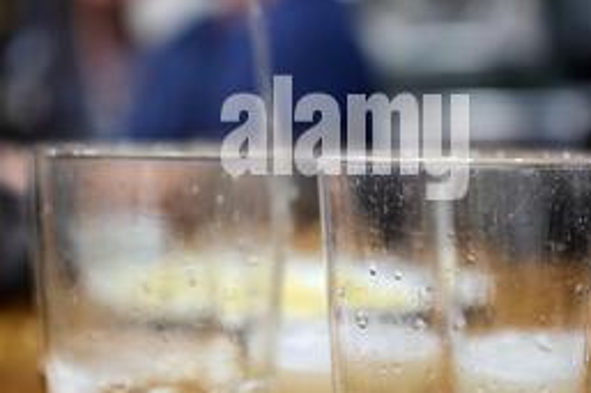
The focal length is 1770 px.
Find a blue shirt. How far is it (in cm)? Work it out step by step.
Pixel: (231, 63)
Endpoints: (132, 109), (350, 24)
Size in the image = √((350 - 132)² + (109 - 24)²) = 234 px
Actual size ≈ 45.4 cm
Depth = focal length · actual size / size in the image = 1770 · 45.4 / 234 = 343.4 cm
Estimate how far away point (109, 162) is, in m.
1.560
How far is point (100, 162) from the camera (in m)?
1.562
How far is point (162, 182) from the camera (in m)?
1.565
